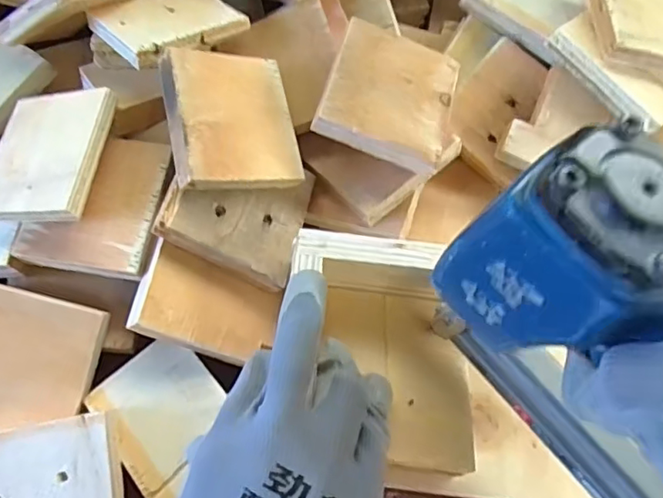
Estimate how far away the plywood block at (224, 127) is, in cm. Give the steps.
Edges: (166, 118), (291, 118)
Real size: about 8.2 cm
Apparent size = 291 - 166 = 125 px
Focal length: about 570 px
Depth = focal length * real size / apparent size = 570 * 8.2 / 125 = 37.4 cm
